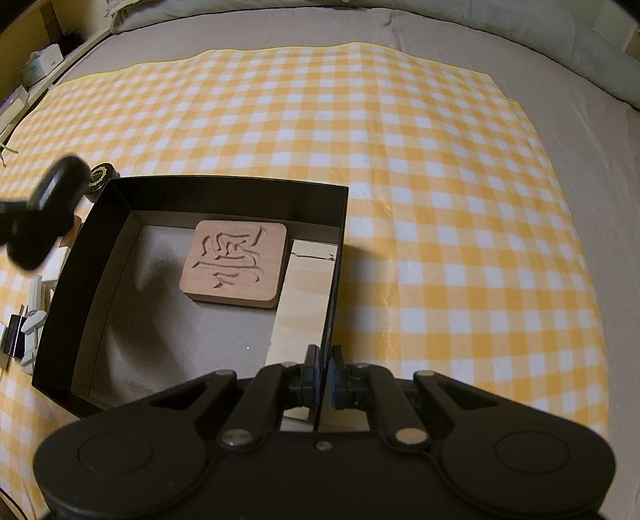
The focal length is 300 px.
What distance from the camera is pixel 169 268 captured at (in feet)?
0.747

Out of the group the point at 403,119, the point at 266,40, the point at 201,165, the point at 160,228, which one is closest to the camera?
the point at 160,228

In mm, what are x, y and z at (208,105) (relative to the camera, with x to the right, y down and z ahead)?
(-160, -231, 330)

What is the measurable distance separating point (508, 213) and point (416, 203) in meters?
0.106

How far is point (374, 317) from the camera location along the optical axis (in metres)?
0.218

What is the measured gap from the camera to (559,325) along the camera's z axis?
214mm

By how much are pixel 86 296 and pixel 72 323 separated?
0.026 metres

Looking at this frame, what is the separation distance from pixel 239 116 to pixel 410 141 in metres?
0.206

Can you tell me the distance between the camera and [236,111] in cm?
32.1

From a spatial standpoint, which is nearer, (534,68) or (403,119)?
(403,119)

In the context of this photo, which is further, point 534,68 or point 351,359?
point 534,68

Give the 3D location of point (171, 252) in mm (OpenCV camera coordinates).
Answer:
(-136, -22, 234)

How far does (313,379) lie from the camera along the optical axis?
3.90 inches

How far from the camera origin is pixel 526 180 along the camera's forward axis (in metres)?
0.289

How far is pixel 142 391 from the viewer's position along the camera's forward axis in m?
0.185

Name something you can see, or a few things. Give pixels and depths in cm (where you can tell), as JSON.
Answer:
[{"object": "carved wooden block", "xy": [236, 264], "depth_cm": 20.9}, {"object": "grey bed", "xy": [580, 120]}, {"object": "yellow-and-white checked cloth", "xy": [440, 200], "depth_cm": 26.4}, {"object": "pale wooden board", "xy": [304, 304], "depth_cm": 20.1}, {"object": "black box", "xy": [336, 280]}]

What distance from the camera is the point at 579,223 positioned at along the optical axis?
26.9 centimetres

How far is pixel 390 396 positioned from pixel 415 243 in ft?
0.622
